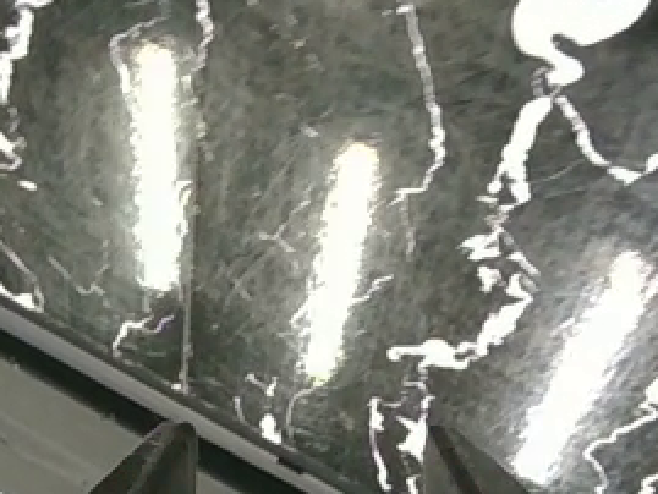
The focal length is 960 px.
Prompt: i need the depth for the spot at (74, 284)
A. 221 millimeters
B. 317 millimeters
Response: B.

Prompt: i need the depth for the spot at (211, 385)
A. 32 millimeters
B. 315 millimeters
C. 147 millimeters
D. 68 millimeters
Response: B.

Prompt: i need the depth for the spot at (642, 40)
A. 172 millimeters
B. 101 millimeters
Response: A.

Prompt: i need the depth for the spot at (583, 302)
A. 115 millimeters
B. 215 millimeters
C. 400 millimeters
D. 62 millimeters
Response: B.

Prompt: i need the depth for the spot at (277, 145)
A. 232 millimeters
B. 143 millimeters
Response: A.

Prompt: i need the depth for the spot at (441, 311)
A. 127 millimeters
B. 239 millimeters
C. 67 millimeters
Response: B.

